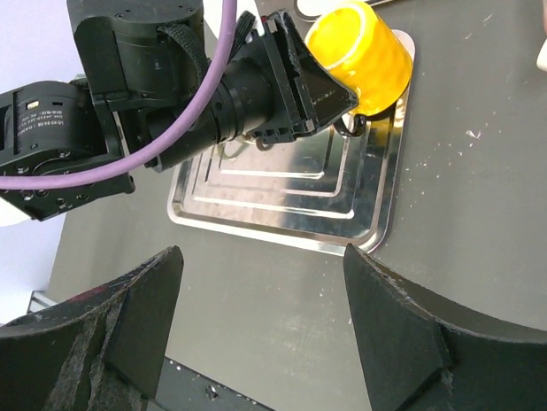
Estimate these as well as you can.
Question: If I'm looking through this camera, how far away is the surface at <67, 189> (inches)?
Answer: 8.5 in

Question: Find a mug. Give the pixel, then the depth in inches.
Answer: <360, 57>, 11.9 in

